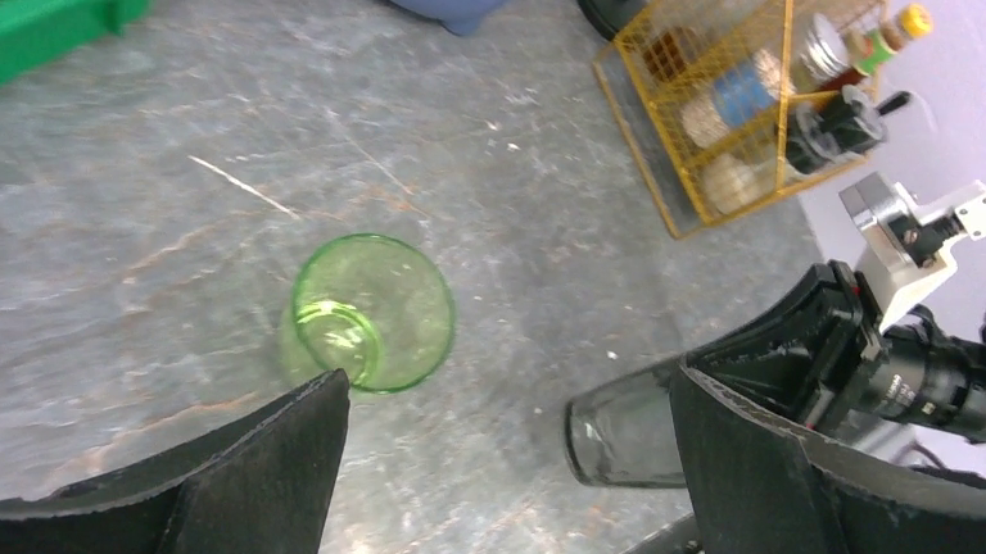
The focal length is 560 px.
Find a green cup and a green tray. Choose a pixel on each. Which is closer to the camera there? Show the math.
Green cup: at (370, 310), depth ≈ 36.6 cm
Green tray: at (22, 32), depth ≈ 26.3 cm
Depths: 26.3 < 36.6
Closer: green tray
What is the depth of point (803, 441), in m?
0.092
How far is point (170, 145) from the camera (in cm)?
32.9
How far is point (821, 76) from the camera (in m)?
0.505
